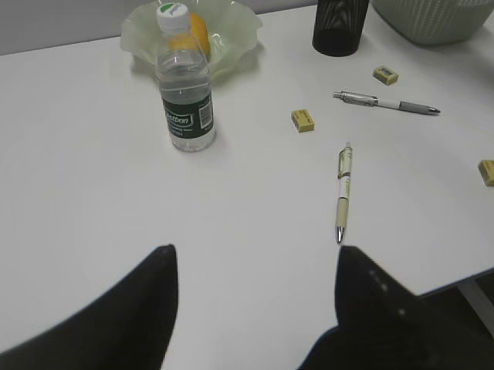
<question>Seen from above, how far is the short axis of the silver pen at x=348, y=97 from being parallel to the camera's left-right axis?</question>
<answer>72 degrees</answer>
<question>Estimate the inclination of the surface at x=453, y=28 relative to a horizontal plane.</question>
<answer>78 degrees</answer>
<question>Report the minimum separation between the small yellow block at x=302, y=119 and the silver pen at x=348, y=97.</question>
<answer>6 cm</answer>
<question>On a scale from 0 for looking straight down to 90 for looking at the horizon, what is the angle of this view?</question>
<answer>40 degrees</answer>
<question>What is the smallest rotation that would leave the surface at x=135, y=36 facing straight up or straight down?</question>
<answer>45 degrees</answer>
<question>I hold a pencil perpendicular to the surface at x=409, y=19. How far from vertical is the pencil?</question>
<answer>85 degrees</answer>
